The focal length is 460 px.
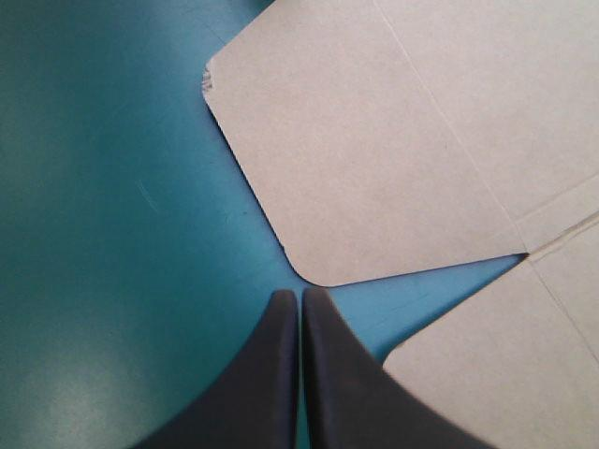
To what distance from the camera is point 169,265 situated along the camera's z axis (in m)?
0.211

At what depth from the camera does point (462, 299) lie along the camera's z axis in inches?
8.29

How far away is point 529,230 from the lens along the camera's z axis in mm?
219

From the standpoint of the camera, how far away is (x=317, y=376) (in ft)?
0.258

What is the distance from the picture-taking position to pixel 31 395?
0.644 ft

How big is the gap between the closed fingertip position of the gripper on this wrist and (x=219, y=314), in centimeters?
9.5

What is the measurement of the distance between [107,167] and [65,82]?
5.0 centimetres

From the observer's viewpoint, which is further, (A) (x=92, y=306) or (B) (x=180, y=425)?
(A) (x=92, y=306)

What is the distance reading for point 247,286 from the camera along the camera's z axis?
0.689 ft

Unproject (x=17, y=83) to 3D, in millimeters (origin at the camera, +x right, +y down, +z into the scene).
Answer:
(-137, -58, 231)

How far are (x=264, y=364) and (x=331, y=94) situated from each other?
17.6cm

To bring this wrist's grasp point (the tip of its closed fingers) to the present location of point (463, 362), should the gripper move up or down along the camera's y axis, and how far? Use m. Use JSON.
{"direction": "down", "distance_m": 0.039}

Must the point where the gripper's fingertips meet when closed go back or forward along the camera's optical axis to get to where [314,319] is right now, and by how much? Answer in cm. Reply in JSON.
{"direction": "back", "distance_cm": 2.2}

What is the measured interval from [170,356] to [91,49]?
6.19 inches

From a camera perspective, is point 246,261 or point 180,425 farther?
point 246,261

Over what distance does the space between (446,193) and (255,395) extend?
0.569 ft

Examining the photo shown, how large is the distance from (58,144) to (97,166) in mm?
22

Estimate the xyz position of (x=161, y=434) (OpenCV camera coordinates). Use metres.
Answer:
(-0.018, 0.031, 0.062)

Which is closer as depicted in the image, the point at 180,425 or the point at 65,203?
the point at 180,425

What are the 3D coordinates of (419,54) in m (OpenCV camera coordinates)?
(0.064, -0.076, 0.241)

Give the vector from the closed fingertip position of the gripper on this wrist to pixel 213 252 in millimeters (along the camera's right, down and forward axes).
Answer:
(-39, -8, 93)

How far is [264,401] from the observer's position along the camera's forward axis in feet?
0.229

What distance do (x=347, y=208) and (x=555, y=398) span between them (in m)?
0.121

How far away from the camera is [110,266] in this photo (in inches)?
8.28

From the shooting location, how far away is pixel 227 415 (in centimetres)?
6.6
